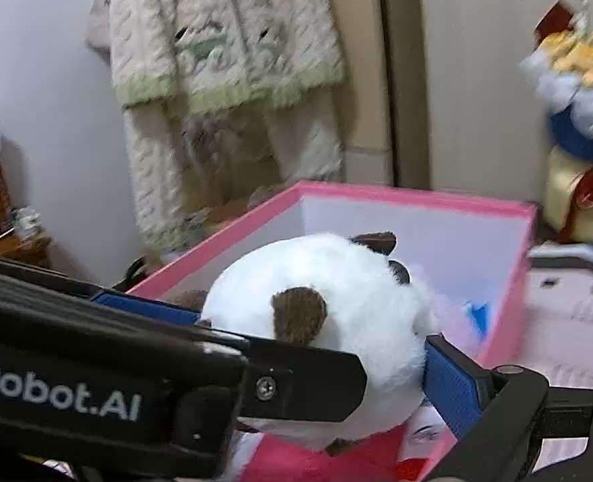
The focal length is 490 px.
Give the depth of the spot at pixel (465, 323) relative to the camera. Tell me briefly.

That's 295 millimeters.

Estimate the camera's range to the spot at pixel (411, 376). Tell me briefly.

The spot at pixel (411, 376) sits about 133 millimeters away.

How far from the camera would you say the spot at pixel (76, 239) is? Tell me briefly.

The camera is 1533 millimeters from the spot at pixel (76, 239).

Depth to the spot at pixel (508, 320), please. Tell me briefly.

It's 264 millimeters away.

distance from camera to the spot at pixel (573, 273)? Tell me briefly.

About 452 millimeters.

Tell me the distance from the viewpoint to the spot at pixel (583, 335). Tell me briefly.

Approximately 365 millimeters.

